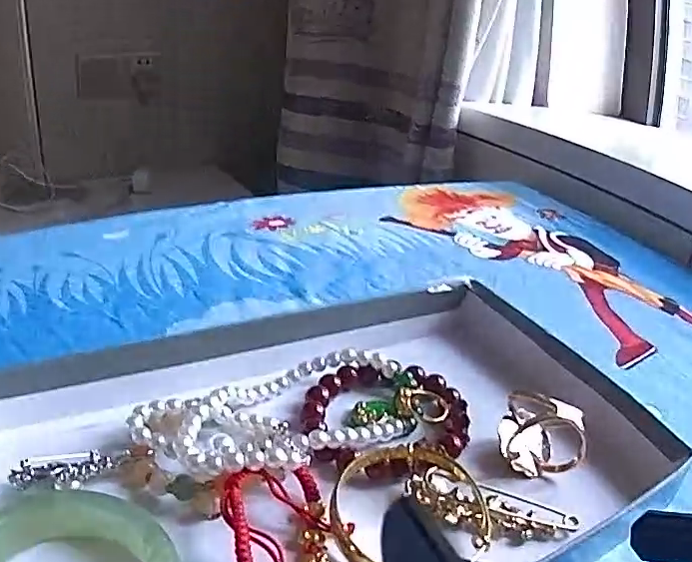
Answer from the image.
The camera sees the silver clip near x=58, y=470 at a depth of 8.0 inches.
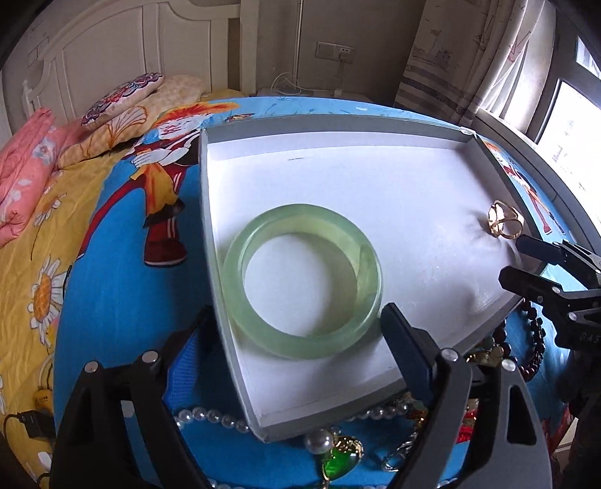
The camera sees the point at x=278, y=332 at a depth of 3.8 inches.
